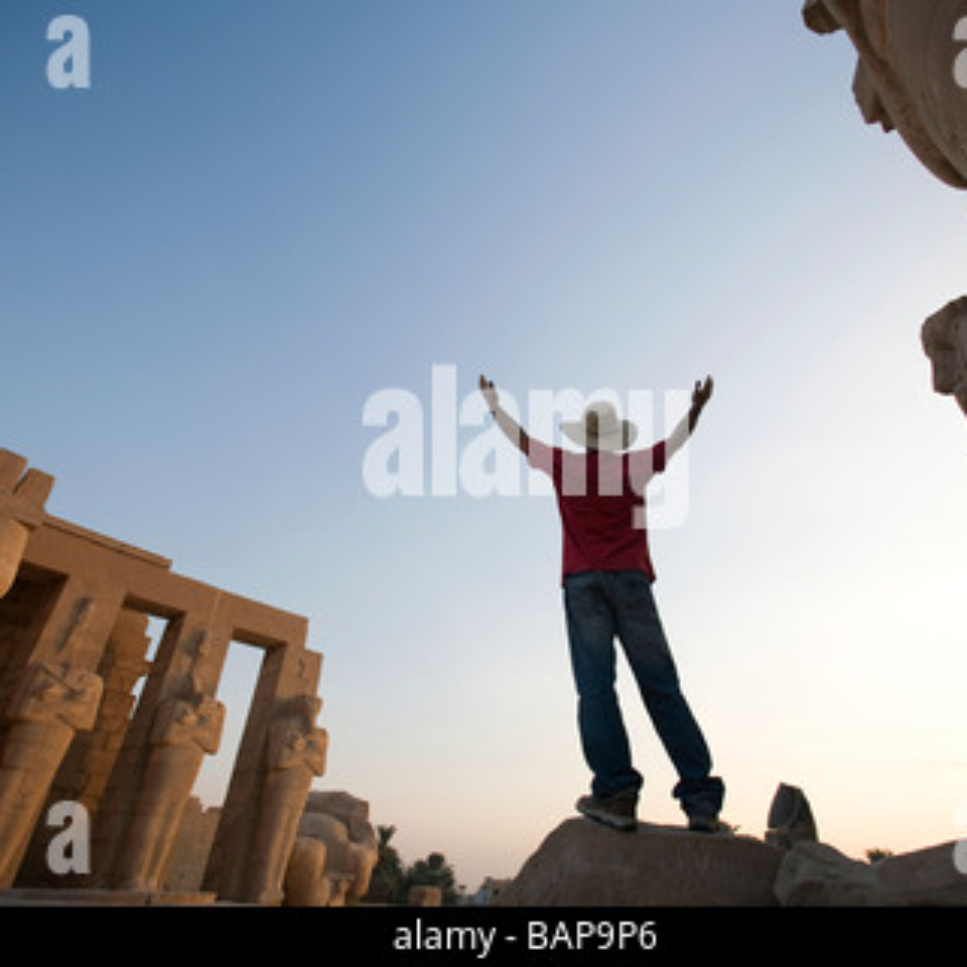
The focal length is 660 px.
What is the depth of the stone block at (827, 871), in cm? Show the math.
Opposite edges: (774, 885), (881, 885)
Physical span ≈ 34.7 cm
Span in the image = 881 - 774 = 107 px
Distance from the camera = focal length · physical span / span in the image = 660 · 34.7 / 107 = 214.0 cm
